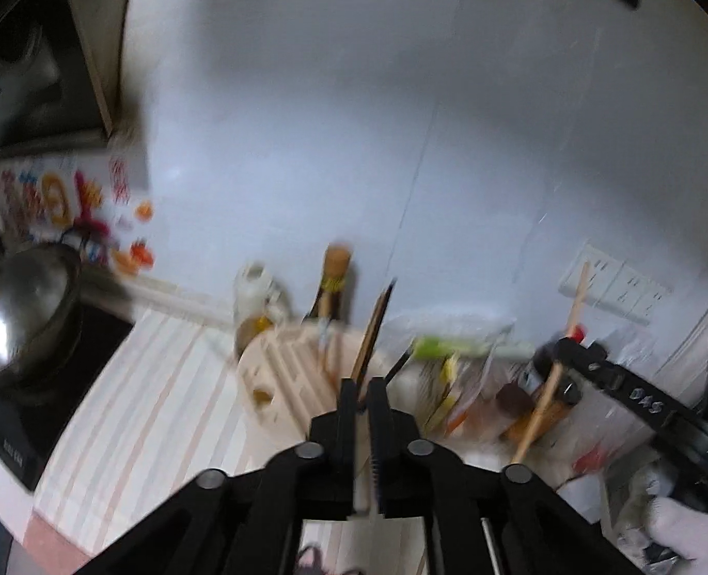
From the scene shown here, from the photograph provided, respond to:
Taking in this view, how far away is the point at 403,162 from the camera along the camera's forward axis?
0.341m

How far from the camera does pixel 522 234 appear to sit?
367 mm

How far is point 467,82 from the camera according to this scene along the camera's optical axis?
0.889ft

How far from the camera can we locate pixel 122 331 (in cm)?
48.0

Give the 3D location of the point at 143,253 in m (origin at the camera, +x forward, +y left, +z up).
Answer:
(0.490, 0.391, 0.068)

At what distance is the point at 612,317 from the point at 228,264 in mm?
659

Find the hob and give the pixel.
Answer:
(17, 418)

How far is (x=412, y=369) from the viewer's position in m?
0.558

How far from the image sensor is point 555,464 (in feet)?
1.400

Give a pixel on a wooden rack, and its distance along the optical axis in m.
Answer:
(291, 382), 0.275 m

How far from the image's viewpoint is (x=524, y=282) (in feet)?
1.341

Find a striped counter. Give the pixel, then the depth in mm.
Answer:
[157,408], 397 mm

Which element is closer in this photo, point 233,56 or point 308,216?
point 233,56

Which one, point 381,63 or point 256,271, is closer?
point 381,63

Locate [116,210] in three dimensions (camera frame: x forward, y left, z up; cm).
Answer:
(43.8, 42.5, 14.4)

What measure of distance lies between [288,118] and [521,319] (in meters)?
0.438

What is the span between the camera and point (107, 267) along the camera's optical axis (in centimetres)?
52.9

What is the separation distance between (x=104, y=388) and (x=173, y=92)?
1.542 feet

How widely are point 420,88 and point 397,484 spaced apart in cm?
34.7
